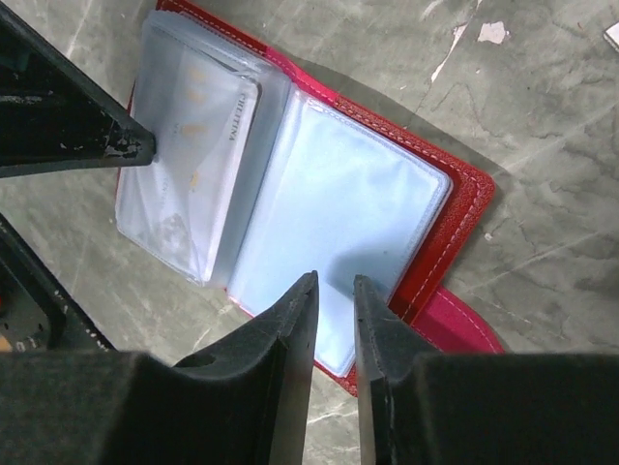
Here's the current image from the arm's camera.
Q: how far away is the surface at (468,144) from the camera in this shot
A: Roughly 5.0 in.
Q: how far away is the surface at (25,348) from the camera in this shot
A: Roughly 13.0 in.
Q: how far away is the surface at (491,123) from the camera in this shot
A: Roughly 4.8 in.
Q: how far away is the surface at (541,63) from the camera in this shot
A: Roughly 4.3 in.
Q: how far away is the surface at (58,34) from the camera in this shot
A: Roughly 9.3 in.
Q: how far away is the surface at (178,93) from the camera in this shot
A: Roughly 6.4 in.
